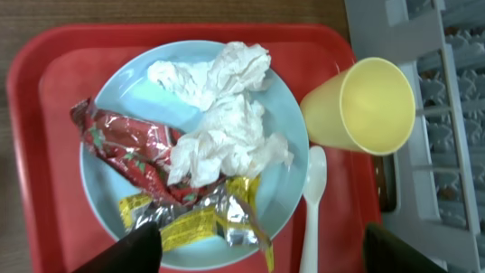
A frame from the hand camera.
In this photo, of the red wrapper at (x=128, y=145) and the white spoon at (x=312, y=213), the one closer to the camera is the red wrapper.
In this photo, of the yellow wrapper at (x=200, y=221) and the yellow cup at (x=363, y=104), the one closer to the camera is the yellow wrapper.
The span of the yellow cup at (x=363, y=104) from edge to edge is 9cm.
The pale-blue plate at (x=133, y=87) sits 23cm from the camera.
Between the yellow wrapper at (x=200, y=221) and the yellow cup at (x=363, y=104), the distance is 17cm.
